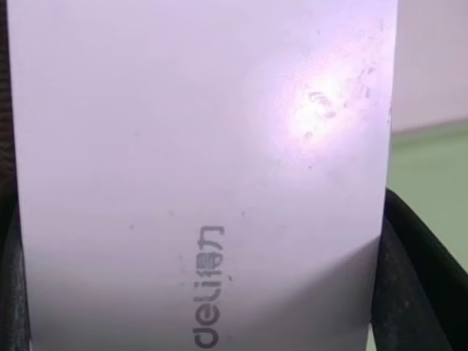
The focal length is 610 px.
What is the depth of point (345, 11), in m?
0.106
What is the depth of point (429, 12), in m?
0.395
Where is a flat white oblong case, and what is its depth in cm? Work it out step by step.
Position in the image: (197, 154)
Edge pixels: (19, 204), (383, 204)
Span in pixels = 383 - 19 = 364 px
Real span ≈ 6.8 cm
Depth = focal length × real span / span in pixels = 610 × 6.8 / 364 = 11.4 cm
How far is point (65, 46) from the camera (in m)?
0.105
